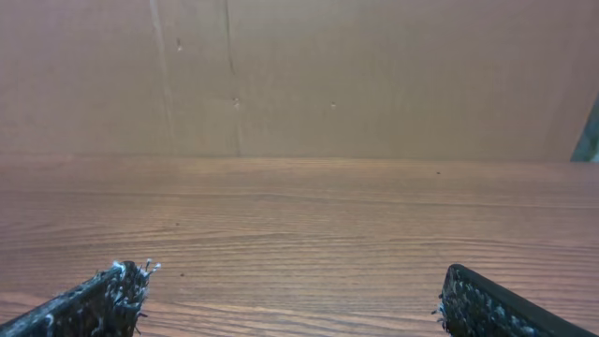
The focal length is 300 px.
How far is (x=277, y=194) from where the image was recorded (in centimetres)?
50.2

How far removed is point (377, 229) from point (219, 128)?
0.383 m

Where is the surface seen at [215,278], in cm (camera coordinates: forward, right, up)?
(33.8, -9.1, -12.5)

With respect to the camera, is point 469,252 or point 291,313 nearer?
point 291,313

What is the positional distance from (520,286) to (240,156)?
20.10 inches

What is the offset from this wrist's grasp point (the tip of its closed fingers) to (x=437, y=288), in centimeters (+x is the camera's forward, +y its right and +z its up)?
(22.4, 14.9, -9.4)

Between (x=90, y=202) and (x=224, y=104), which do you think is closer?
(x=90, y=202)

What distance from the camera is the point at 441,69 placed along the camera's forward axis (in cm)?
54.5

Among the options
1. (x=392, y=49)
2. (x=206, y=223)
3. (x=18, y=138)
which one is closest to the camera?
(x=206, y=223)

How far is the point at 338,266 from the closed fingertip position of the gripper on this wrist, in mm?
274

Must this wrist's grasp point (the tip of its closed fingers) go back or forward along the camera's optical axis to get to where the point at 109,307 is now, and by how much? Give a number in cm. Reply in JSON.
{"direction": "back", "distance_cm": 1.8}

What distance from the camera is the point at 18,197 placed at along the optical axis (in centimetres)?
51.3

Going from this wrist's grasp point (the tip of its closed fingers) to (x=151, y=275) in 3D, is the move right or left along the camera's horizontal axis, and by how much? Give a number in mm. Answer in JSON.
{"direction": "left", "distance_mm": 166}

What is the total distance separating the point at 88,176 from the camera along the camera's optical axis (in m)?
0.582

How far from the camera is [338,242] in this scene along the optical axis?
0.390 meters

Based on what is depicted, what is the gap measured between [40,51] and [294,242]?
2.073ft

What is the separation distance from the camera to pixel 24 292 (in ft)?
1.072

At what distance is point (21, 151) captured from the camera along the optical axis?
2.276 ft

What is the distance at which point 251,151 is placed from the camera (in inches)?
25.36

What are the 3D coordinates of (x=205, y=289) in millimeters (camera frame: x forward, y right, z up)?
(325, -98, -132)

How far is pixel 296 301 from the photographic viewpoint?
1.011ft

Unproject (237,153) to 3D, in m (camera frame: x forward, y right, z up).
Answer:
(0.650, -0.127, 0.027)

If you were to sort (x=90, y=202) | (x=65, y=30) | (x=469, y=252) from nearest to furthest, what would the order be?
(x=469, y=252)
(x=90, y=202)
(x=65, y=30)

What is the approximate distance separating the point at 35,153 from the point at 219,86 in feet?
1.571

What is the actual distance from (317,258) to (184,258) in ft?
0.531

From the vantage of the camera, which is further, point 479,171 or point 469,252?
point 479,171
